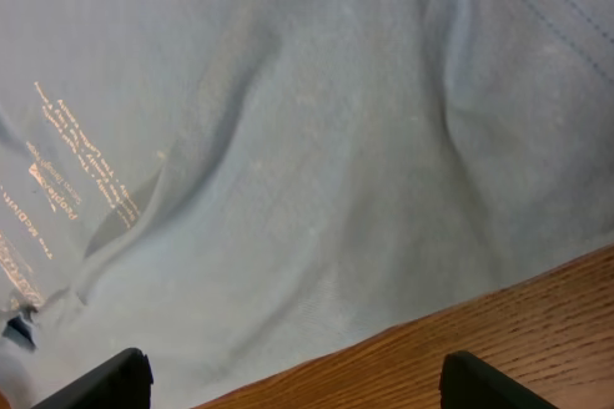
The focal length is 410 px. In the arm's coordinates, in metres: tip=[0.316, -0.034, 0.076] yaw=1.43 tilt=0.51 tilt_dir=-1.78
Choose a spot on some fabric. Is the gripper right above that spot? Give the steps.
Fabric: pixel (241, 178)
Going straight down, the gripper lands at: (398, 237)
Gap right in the picture ≈ -0.079 m
Gap up in the picture ≈ 0.013 m
Picture right, in the arm's axes = (cos(yaw), sin(yaw)) = (cos(1.43), sin(1.43)) = (0.140, 0.990)
Picture up, in the arm's axes = (-sin(yaw), cos(yaw)) = (-0.990, 0.140)
Move = gap right × picture right + gap up × picture up = -0.079 × (0.140, 0.990) + 0.013 × (-0.990, 0.140) = (-0.024, -0.076) m
Target = tip + move = (0.316, -0.034) + (-0.024, -0.076) = (0.292, -0.110) m
Distance to move = √((-0.024)² + (-0.076)²) = 0.080 m
Lined up (within 0.02 m)? 0.080 ≥ 0.02, so no
